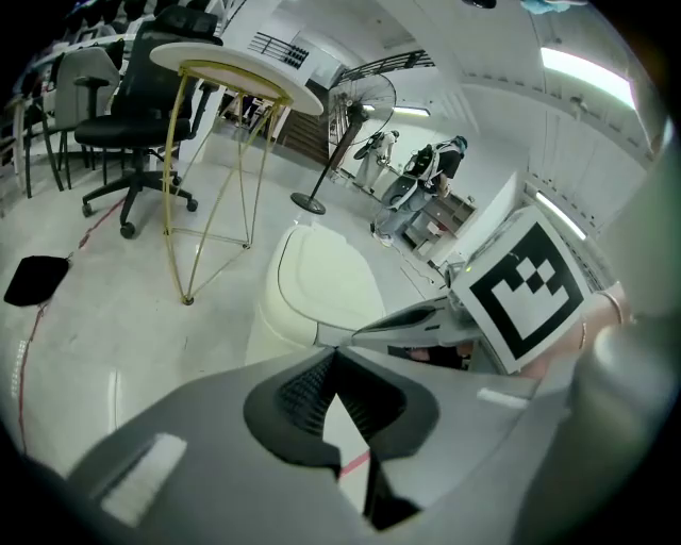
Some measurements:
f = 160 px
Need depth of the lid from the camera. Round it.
0.2m
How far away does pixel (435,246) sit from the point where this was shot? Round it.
2.4m
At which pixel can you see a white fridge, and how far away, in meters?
The camera can't see the white fridge from here.
